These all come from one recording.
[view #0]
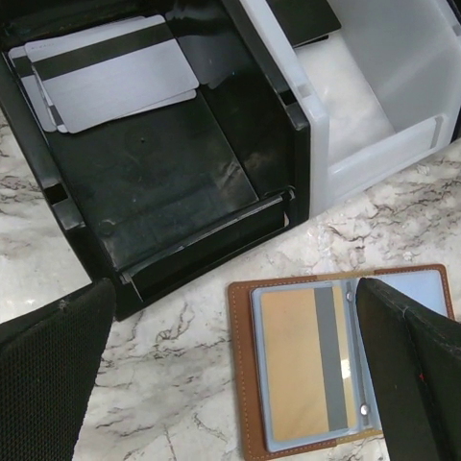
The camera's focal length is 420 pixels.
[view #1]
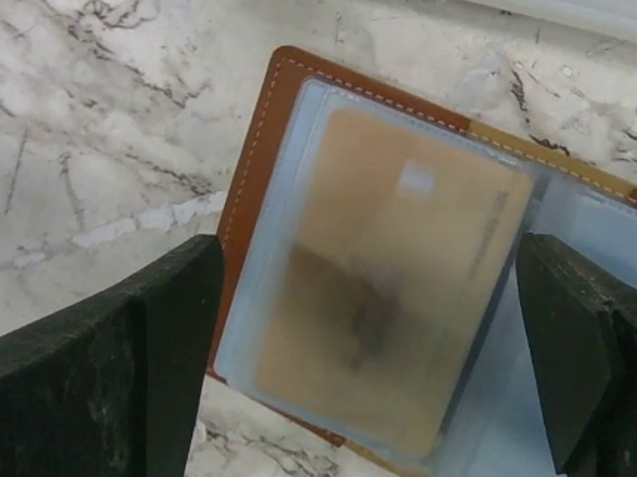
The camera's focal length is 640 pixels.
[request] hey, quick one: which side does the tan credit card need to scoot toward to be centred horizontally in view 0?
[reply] Left
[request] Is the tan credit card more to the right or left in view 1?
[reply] Right
